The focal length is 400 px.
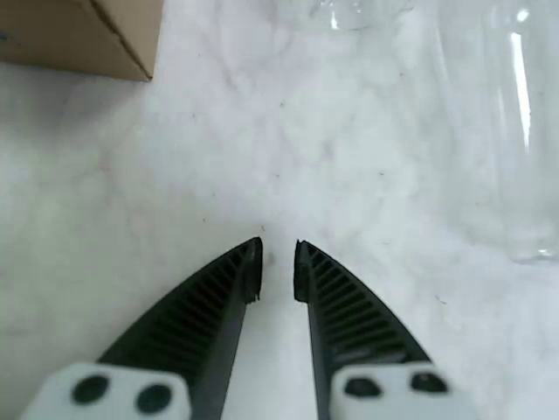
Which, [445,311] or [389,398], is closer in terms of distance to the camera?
[389,398]

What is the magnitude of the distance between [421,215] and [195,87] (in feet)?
0.410

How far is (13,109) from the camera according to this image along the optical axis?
0.588 ft

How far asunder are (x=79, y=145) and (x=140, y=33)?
0.198 ft

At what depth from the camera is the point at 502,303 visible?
0.640 ft

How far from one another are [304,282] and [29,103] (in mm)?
149

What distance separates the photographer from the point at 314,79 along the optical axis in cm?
19.4

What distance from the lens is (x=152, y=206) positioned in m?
0.182

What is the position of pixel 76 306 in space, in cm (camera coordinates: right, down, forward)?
(-8.7, 4.4, 17.6)

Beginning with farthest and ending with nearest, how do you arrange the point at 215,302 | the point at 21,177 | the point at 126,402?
the point at 21,177 > the point at 215,302 > the point at 126,402

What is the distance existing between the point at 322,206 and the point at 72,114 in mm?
123

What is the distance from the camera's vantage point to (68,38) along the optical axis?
0.141 meters

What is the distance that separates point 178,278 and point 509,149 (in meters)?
0.179

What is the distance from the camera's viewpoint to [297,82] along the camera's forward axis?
19.3 centimetres

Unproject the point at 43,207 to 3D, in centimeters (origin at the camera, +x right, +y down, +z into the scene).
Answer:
(-10.2, 0.1, 17.7)

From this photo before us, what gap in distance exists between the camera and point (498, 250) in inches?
7.71

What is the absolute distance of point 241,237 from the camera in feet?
0.605

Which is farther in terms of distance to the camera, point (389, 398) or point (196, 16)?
point (196, 16)

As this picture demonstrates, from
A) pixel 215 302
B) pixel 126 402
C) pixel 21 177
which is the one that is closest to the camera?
pixel 126 402

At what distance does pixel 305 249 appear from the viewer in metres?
0.138

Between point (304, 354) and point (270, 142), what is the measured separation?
0.101 metres

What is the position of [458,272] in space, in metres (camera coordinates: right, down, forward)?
(0.090, 0.032, 0.194)

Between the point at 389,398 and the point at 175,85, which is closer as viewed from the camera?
the point at 389,398
